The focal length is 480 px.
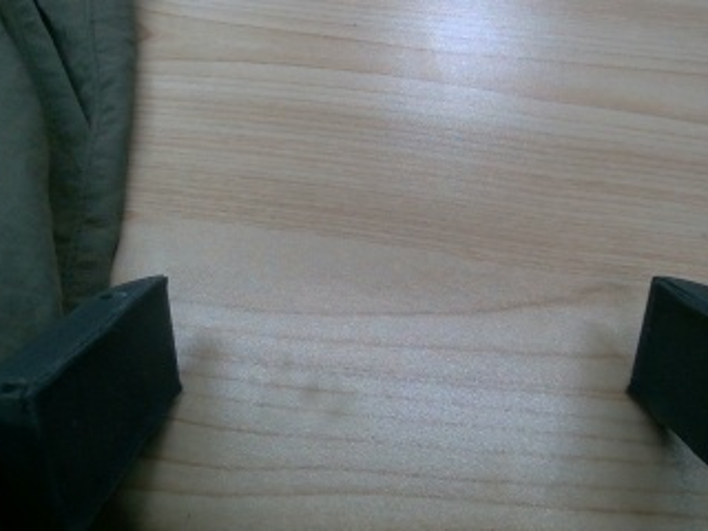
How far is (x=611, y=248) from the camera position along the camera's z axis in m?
0.11

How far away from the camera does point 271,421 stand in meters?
0.10

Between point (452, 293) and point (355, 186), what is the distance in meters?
0.04

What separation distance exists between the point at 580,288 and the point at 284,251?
0.223 feet

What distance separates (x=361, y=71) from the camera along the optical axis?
13.9 cm

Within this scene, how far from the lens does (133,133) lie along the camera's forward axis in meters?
0.13

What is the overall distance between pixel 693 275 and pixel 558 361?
41mm

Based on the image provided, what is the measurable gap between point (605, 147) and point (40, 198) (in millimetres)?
138

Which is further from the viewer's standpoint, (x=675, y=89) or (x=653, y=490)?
(x=675, y=89)

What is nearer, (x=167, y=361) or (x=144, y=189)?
(x=167, y=361)

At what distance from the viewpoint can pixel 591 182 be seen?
120 millimetres

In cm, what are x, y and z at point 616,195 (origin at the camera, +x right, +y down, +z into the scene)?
(6.6, -1.7, 11.8)

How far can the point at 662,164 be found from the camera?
12.2 centimetres

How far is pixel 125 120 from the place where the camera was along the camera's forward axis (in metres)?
0.13

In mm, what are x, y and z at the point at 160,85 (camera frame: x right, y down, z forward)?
(-55, -51, 136)

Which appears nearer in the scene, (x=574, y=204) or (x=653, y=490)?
(x=653, y=490)

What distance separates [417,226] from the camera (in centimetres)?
11.3

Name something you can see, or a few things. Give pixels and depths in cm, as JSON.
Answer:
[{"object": "hem", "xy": [85, 133], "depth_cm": 12.2}]
